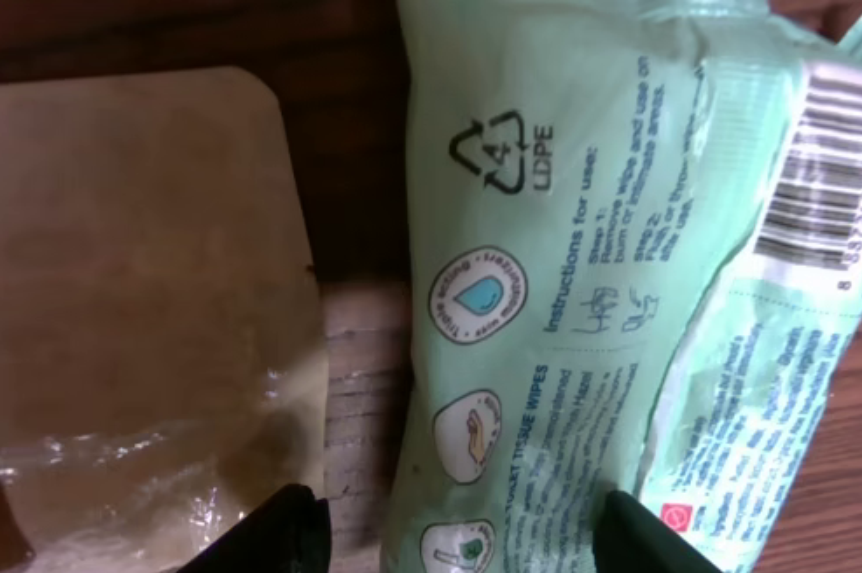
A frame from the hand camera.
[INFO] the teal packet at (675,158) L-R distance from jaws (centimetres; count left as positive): -2.7
